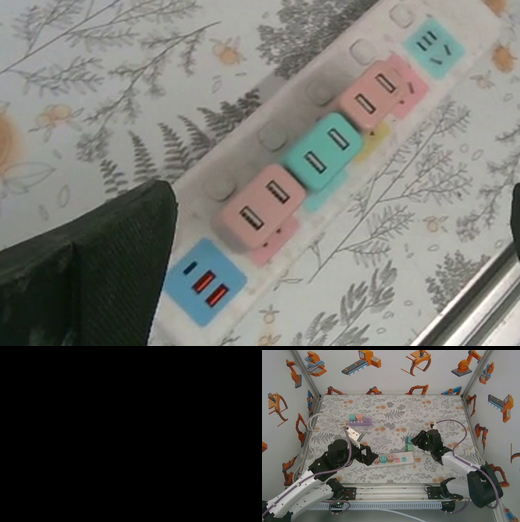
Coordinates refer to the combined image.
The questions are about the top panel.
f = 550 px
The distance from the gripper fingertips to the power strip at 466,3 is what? 27.8 cm
